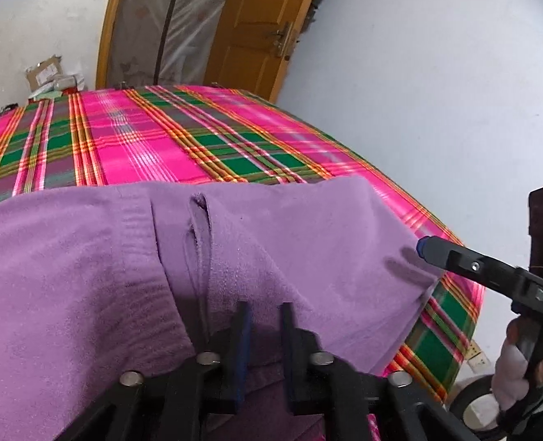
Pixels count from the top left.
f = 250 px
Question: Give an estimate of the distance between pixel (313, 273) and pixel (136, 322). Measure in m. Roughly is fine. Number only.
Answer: 0.12

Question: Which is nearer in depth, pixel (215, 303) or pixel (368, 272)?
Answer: pixel (215, 303)

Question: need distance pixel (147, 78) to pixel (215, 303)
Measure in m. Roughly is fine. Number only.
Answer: 1.95

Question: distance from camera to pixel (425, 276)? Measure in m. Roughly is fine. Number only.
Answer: 0.20

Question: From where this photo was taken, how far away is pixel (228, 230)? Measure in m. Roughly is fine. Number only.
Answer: 0.15

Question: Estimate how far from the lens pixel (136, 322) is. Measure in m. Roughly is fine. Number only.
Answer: 0.09

